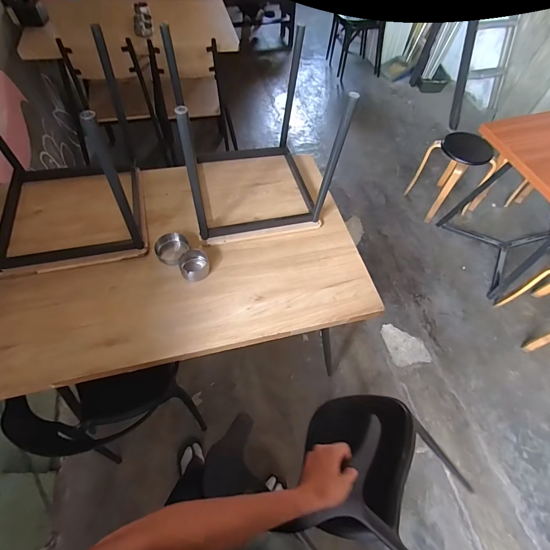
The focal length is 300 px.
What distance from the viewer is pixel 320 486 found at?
46.3 cm

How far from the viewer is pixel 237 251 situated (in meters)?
0.949

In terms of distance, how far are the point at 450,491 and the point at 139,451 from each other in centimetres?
132.3

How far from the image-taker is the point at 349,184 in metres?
2.295

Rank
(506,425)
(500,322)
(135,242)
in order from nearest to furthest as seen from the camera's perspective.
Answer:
(135,242) → (506,425) → (500,322)

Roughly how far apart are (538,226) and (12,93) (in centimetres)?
313.9

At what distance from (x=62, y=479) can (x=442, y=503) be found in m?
1.535

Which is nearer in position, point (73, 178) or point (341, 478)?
point (341, 478)

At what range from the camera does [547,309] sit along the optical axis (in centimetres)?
177.1

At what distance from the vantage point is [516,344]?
1.594 m

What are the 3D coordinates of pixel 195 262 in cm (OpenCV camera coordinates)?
(-23.5, -3.6, 90.0)

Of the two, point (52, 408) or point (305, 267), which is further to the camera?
point (52, 408)

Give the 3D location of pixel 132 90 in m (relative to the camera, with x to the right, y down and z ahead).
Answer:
(-0.889, -1.157, 1.905)

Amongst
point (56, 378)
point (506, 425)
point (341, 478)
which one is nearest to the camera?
point (341, 478)

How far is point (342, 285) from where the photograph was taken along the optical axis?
904mm

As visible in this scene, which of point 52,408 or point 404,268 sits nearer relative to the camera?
point 52,408

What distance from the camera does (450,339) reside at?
5.350ft

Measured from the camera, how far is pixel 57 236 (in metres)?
0.897

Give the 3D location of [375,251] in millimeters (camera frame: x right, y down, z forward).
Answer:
(632, -145, 1916)

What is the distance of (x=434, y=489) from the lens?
1.282 m

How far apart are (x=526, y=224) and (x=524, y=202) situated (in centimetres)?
18.0

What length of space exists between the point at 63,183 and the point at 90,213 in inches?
8.30

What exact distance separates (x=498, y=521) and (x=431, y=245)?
1399 mm
